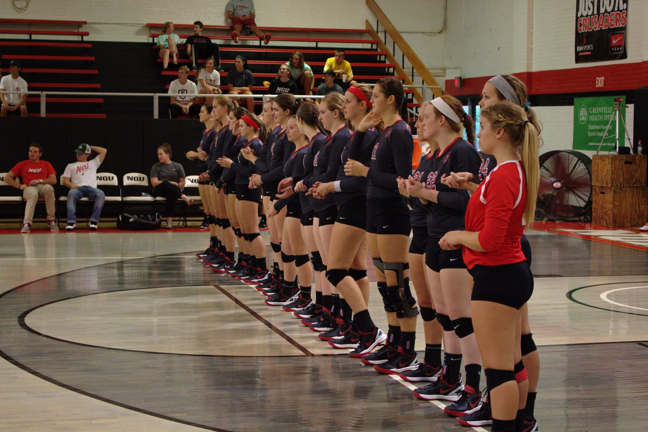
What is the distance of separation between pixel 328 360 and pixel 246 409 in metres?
1.08

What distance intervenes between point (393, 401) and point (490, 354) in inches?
43.3

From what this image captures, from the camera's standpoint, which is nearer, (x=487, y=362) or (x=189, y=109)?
(x=487, y=362)

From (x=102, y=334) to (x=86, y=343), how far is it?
0.89 feet

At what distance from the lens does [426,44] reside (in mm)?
21016

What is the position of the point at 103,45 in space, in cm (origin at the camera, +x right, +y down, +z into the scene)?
(-537, -416, 1839)

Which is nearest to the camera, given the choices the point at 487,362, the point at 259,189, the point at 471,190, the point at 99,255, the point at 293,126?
the point at 487,362

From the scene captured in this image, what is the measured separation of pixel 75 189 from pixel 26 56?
6.30m

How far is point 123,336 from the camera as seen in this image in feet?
18.1

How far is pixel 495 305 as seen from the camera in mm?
3035

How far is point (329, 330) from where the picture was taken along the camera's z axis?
5609 millimetres

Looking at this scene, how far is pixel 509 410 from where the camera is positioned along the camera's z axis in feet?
10.2

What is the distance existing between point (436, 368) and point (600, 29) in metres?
11.7

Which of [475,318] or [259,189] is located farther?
[259,189]

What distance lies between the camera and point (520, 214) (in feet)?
10.2

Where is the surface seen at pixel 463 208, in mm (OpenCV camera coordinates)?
(712, -37, 3834)

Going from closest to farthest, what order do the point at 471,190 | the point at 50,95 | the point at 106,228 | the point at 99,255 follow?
the point at 471,190, the point at 99,255, the point at 106,228, the point at 50,95

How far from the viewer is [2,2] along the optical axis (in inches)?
720

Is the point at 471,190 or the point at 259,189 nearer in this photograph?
the point at 471,190

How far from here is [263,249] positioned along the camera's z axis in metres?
7.91

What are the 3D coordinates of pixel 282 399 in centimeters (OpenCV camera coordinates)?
(-22, 99, 405)

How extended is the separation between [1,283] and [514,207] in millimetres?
6022

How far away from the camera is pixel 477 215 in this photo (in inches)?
125
